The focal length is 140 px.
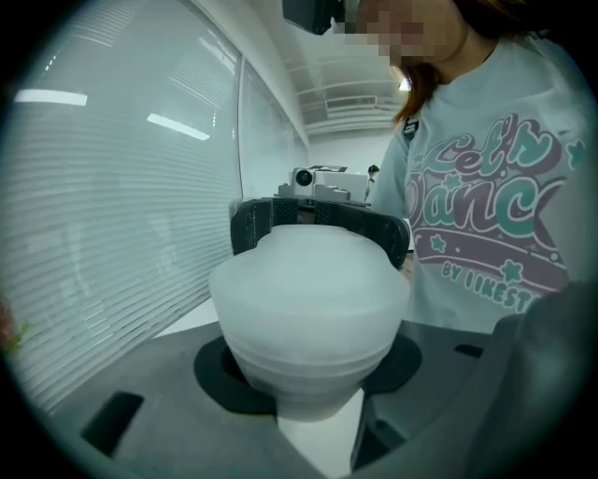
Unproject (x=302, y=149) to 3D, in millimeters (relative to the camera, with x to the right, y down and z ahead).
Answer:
(-37, -1487, 2092)

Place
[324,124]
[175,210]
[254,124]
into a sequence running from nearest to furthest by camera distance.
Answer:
[175,210] < [254,124] < [324,124]

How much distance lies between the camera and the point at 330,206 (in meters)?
0.118

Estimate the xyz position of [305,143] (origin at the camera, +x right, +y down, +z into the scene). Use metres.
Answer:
(0.010, -1.760, 2.298)

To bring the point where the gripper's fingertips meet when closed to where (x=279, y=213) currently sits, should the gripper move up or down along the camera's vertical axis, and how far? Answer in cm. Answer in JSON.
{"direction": "up", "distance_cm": 7.5}

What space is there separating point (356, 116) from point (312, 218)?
10.003 feet

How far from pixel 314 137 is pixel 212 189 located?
2811 millimetres

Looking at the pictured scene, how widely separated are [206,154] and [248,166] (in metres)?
0.315

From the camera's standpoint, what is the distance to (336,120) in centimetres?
209.1

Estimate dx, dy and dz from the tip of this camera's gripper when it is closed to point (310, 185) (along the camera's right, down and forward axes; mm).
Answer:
(-1, -111, 36)

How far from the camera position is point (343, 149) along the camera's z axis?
2483mm

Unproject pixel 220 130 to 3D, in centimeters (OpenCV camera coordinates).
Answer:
(-41.8, -54.6, 54.1)

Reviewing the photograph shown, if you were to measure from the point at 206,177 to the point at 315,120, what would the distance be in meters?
2.678

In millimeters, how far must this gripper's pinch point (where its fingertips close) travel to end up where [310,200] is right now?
96

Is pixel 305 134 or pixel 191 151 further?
pixel 305 134

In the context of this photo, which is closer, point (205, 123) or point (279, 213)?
point (279, 213)

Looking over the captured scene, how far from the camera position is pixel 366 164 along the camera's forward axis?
244.6 centimetres

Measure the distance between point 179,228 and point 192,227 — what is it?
5.4 centimetres

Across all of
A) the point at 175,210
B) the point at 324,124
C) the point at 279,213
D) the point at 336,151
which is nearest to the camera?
the point at 279,213

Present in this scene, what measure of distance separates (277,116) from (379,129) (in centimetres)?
235.2

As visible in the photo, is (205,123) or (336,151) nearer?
(205,123)

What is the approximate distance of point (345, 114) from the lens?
6.559 feet

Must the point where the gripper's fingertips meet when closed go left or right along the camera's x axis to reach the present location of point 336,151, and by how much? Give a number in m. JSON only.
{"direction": "right", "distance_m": 0.635}

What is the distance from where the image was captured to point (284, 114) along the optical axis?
1.395 metres

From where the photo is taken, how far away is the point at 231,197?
650mm

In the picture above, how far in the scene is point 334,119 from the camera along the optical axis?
211.1 centimetres

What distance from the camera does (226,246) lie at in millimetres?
611
